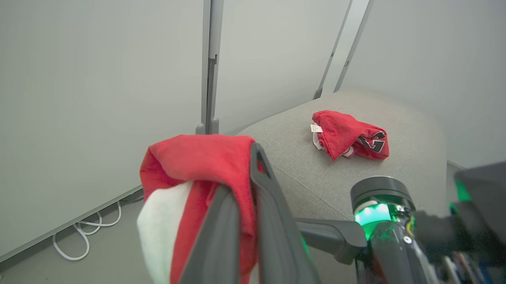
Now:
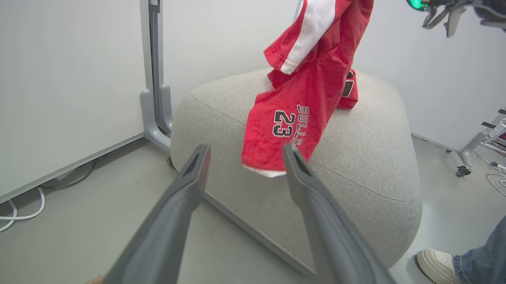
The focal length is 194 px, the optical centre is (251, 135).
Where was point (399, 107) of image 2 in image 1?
[439, 150]
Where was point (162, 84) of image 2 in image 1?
[213, 118]
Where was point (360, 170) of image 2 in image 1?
hidden
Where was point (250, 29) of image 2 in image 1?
[291, 63]
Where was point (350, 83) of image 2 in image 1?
[381, 143]
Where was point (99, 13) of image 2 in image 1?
[173, 72]
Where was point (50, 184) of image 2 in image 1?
[125, 197]
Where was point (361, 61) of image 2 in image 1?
[405, 92]
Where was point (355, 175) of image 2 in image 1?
hidden
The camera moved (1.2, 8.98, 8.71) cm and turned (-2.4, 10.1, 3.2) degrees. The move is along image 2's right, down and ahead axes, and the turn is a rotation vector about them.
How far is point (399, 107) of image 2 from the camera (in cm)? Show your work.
Same point in image 1: (439, 150)
Lens distortion: too large to triangulate
Depth by eye ≈ 65.2 cm
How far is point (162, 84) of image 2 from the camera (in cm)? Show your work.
Same point in image 1: (213, 118)
Lens distortion: small
With the camera's turn undone = (213, 118) rotated by (2.4, -10.1, -3.2) degrees = (174, 112)
Shift in y = 112 - 84 = 28 px
Pixels from centre = 112 - 135 = -23 px
Depth = (focal length · move down - pixels from centre · move ahead) / shift = (194 · 8.98 - (-23) · 8.71) / 28 = (1742.12 - (-200.33)) / 28 = 1942.45 / 28 = 69.4 cm
